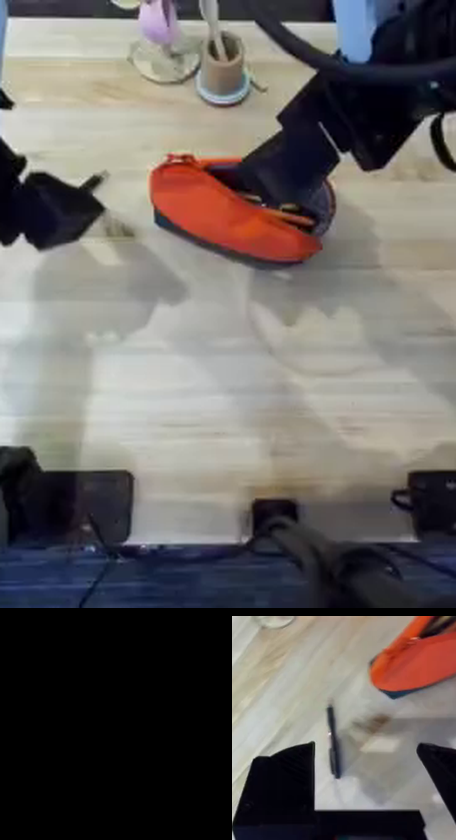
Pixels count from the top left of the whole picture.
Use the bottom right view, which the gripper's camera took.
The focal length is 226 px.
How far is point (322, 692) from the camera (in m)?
0.424
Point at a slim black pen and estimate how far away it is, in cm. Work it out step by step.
Location: (333, 741)
Endpoints: (330, 704), (337, 778)
Size in the image = sqrt((337 - 330)**2 + (778 - 704)**2) = 74 px
Actual size ~ 13.3 cm
Distance from the camera = focal length * actual size / size in the image = 226 * 13.3 / 74 = 40.6 cm
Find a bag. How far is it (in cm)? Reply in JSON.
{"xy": [441, 653], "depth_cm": 29.2}
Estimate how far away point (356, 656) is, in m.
0.406
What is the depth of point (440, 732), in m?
0.356
